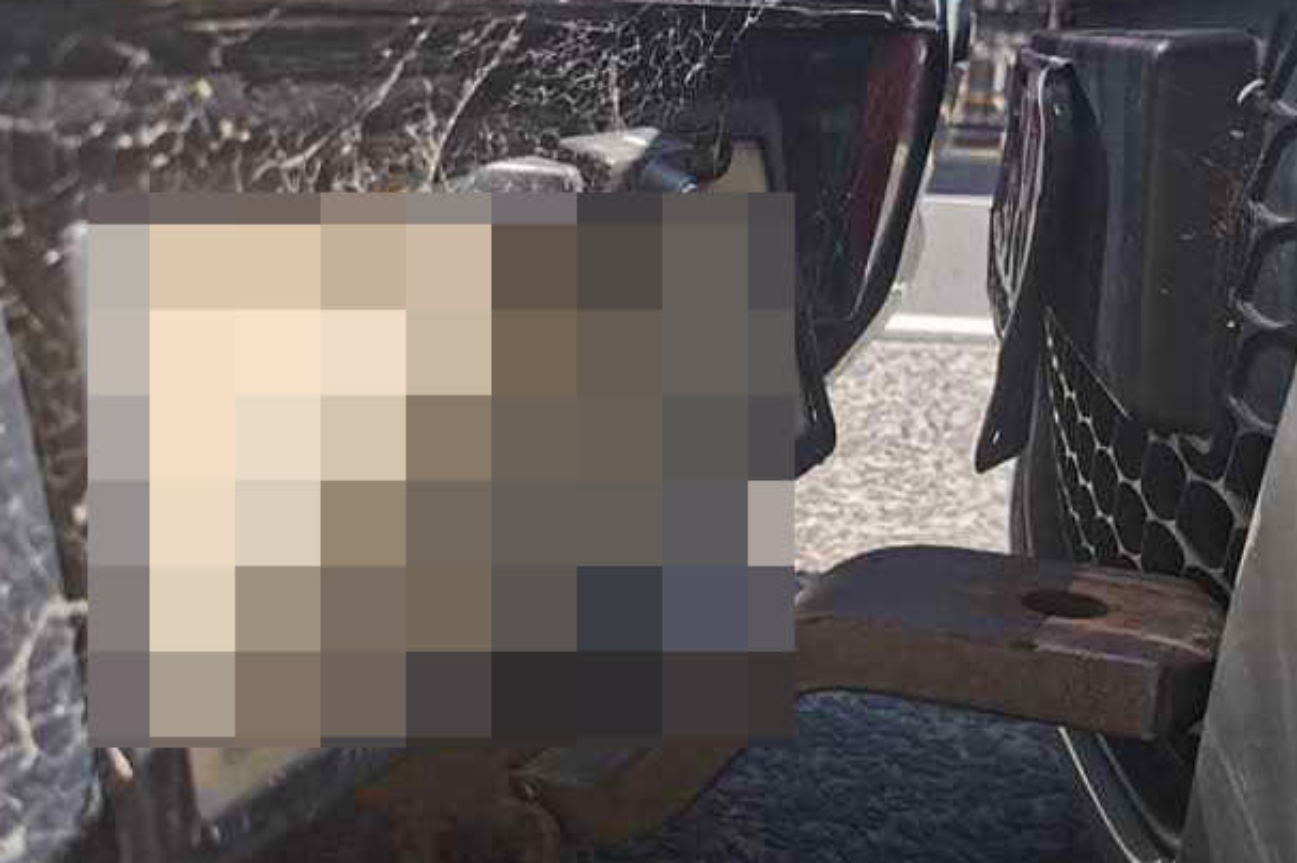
Compute the depth of the black mesh grille at (1268, 308) in camera coordinates. Tell me briefly.

Depth: 26.2 in.

What's the camera's distance to the tow bar tongue at (936, 656)? Tell me briefly.

Its depth is about 26.3 in.

The spot at pixel (524, 592) is how far from the camera? Tell me briefly.

It's 22.4 in away.

